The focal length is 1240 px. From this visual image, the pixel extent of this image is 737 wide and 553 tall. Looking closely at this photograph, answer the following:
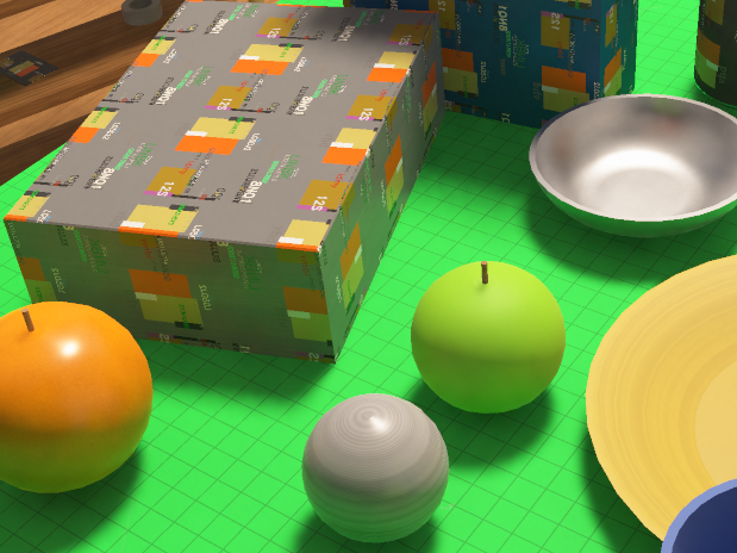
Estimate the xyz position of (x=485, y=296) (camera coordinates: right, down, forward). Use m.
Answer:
(0.047, 0.008, 0.501)

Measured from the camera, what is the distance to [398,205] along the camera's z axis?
0.642 metres

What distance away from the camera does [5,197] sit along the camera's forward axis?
70.0 centimetres

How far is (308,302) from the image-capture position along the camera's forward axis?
0.544m

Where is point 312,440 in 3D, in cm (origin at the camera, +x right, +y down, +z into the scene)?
(-2.1, 6.2, 46.6)

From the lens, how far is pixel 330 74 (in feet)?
2.096

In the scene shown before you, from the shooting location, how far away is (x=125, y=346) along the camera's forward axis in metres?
0.502

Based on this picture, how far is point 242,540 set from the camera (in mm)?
491

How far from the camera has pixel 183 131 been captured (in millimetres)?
609

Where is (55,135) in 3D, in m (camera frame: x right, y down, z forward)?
(-0.439, -0.198, 1.737)

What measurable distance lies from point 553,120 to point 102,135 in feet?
0.762

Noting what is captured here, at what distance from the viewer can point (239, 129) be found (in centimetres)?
60.6

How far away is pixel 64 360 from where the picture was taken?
18.92 inches

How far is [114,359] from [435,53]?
283 millimetres
